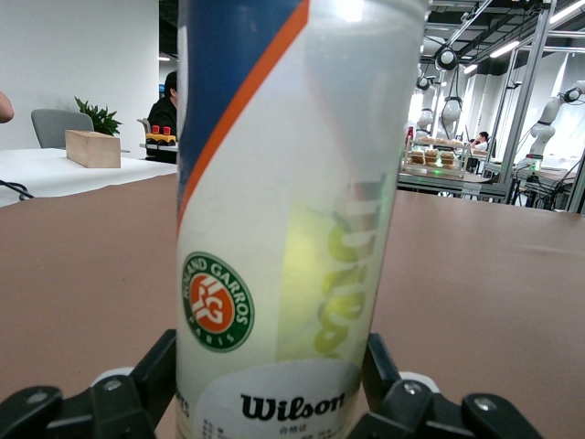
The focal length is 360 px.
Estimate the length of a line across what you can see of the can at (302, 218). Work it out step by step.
Real span ≈ 6.3 cm
Edge pixels: (178, 218), (388, 219)
Span in pixels = √((388 − 178)² + (219 − 218)²) = 210 px
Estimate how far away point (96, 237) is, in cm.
47.6
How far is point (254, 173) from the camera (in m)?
0.090
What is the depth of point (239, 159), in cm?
9.0
